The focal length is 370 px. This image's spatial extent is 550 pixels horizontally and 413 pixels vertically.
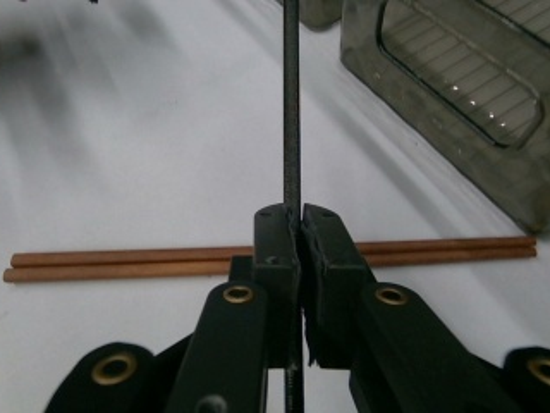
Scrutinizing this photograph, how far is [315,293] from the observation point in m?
0.078

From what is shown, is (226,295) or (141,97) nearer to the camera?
(226,295)

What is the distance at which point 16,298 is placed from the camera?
18.5cm

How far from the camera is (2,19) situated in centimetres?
29.6

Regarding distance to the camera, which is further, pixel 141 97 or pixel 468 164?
pixel 141 97

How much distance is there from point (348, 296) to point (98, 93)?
0.236 metres

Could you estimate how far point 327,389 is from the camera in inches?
5.93

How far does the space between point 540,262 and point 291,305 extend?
0.464ft

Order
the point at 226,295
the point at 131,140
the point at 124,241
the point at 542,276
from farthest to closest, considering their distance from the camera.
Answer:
1. the point at 131,140
2. the point at 124,241
3. the point at 542,276
4. the point at 226,295

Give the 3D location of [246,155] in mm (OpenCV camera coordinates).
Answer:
(-16, -28, 207)

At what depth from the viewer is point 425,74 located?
0.710 feet

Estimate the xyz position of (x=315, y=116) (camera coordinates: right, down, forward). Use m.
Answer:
(0.023, -0.051, 0.214)

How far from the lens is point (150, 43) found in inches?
10.27

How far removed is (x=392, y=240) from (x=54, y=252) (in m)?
0.175

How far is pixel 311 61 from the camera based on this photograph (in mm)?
234

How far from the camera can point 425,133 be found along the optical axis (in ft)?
0.635

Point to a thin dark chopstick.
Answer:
(291, 112)

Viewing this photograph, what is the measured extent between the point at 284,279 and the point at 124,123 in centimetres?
19.5
